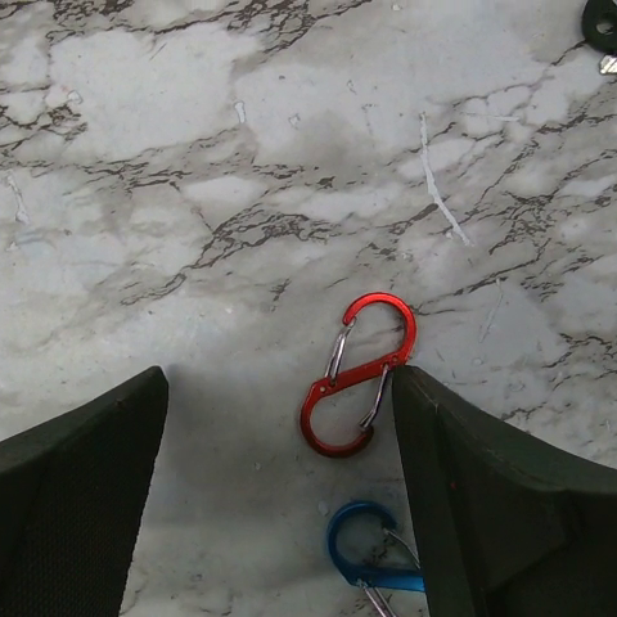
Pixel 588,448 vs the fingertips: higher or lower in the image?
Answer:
lower
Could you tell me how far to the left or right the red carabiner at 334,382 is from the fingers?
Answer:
1.6 cm to the right
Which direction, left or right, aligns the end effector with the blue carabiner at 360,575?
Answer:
right
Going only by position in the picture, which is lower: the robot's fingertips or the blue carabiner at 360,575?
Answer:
the blue carabiner at 360,575
